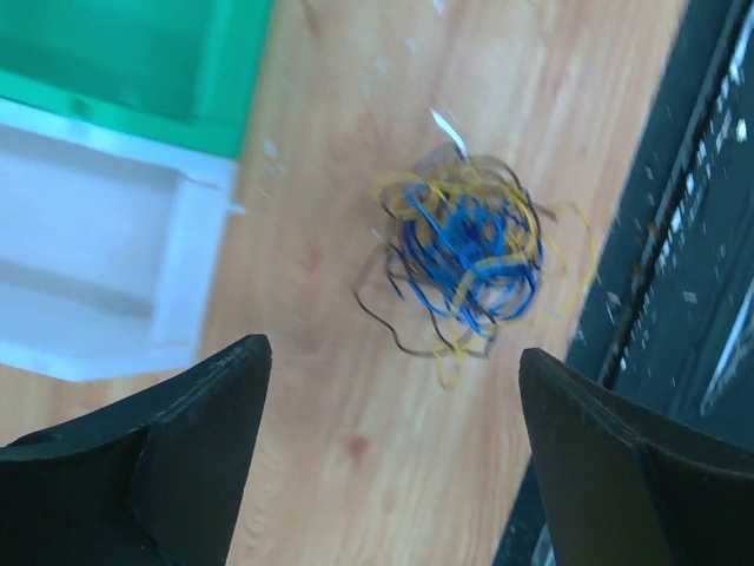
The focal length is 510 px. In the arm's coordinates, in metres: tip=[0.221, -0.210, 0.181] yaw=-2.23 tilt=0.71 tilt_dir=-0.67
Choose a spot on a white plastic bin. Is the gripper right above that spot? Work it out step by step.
White plastic bin: at (58, 215)
Spot straight below the gripper: (395, 273)
Offset right in the picture ≈ -0.202 m
Offset up in the picture ≈ 0.033 m
Picture right, in the arm's axes = (cos(yaw), sin(yaw)) = (cos(-2.23), sin(-2.23)) = (-0.612, -0.790)
Picture up, in the arm's axes = (-sin(yaw), cos(yaw)) = (0.790, -0.612)
Move = offset right × picture right + offset up × picture up = -0.202 × (-0.612, -0.790) + 0.033 × (0.790, -0.612) = (0.150, 0.139) m
Target = tip + move = (0.221, -0.210) + (0.150, 0.139) = (0.371, -0.071) m
Length of the move = √(0.150² + 0.139²) = 0.205 m
Lined up (within 0.02 m)? 0.205 ≥ 0.02, so no
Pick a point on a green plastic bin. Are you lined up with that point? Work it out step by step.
Green plastic bin: at (138, 65)
Spot straight below the gripper: (395, 273)
Offset right in the picture ≈ -0.146 m
Offset up in the picture ≈ 0.118 m
Picture right, in the arm's axes = (cos(yaw), sin(yaw)) = (cos(-2.23), sin(-2.23)) = (-0.612, -0.790)
Picture up, in the arm's axes = (-sin(yaw), cos(yaw)) = (0.790, -0.612)
Move = offset right × picture right + offset up × picture up = -0.146 × (-0.612, -0.790) + 0.118 × (0.790, -0.612) = (0.183, 0.043) m
Target = tip + move = (0.221, -0.210) + (0.183, 0.043) = (0.404, -0.167) m
Length of the move = √(0.183² + 0.043²) = 0.188 m
Lined up (within 0.02 m)? 0.188 ≥ 0.02, so no
